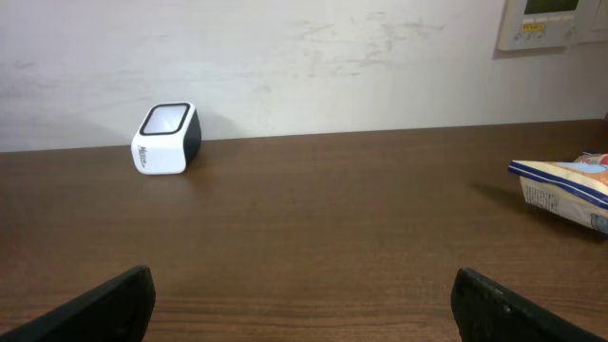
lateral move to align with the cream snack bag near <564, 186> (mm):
right by 276
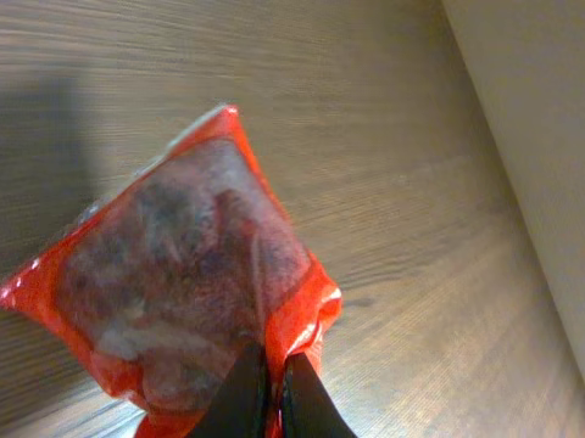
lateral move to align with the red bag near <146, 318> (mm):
left by 38
